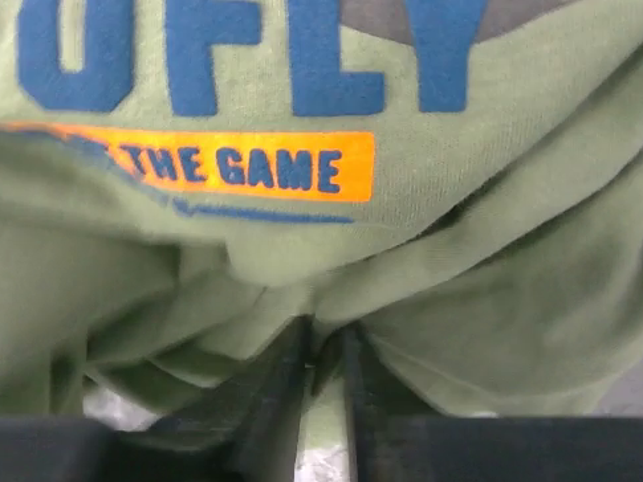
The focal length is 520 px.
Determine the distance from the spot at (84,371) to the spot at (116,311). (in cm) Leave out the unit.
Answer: 3.0
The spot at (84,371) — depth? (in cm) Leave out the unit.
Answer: 16.1
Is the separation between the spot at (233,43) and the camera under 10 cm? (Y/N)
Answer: Y.
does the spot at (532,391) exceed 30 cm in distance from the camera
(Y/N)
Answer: N.
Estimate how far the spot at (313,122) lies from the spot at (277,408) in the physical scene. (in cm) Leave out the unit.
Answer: 5.1
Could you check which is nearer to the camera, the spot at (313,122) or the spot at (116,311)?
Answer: spot at (313,122)
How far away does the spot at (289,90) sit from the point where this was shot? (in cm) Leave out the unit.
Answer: 7.9
